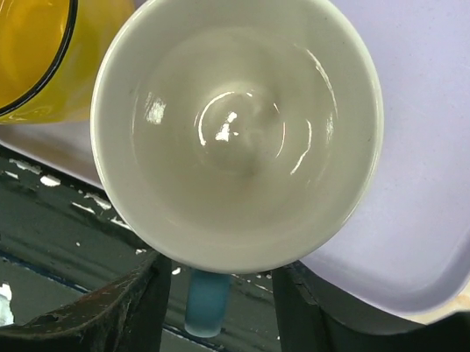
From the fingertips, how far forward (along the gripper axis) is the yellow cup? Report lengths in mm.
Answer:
~102 mm
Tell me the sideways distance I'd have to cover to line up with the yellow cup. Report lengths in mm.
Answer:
106 mm to the left
